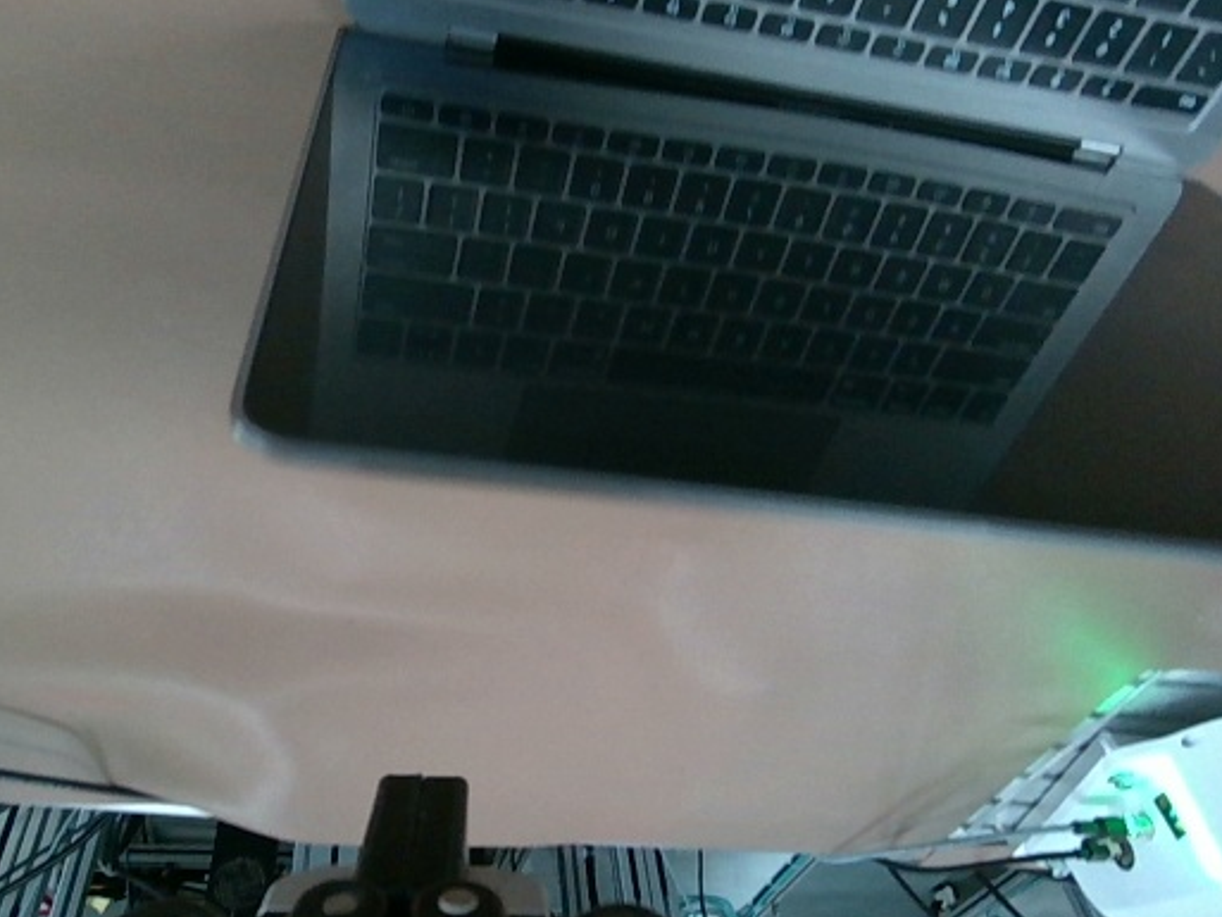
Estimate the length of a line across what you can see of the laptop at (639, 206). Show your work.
Real size ~ 32.1 cm
Endpoints: (291, 206), (1173, 206)
Size in the image = 1173 - 291 = 882 px
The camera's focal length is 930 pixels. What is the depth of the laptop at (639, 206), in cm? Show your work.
Distance = focal length * real size / size in the image = 930 * 32.1 / 882 = 33.8 cm
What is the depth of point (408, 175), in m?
0.317
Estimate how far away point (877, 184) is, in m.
0.325
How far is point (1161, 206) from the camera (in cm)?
33.6
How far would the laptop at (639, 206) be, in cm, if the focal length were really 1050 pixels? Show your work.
Distance = focal length * real size / size in the image = 1050 * 32.1 / 882 = 38.2 cm
